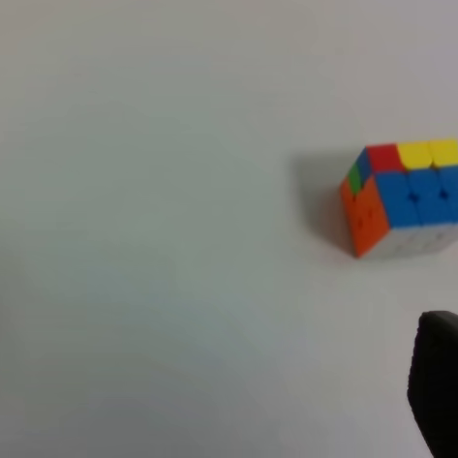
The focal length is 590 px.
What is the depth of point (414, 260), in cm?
38.2
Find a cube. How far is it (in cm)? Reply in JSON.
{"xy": [399, 189], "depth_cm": 34.1}
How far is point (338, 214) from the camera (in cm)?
39.5
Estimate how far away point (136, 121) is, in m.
0.420
